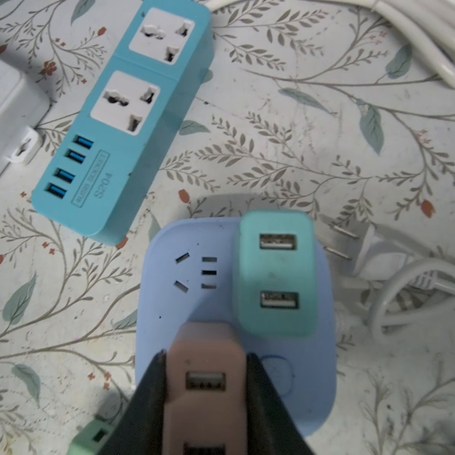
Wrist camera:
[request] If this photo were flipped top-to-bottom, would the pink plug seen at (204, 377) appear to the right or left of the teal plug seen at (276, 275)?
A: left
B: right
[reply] A
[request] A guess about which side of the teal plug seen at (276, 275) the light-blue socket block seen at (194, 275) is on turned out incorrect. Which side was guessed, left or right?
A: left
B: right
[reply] B
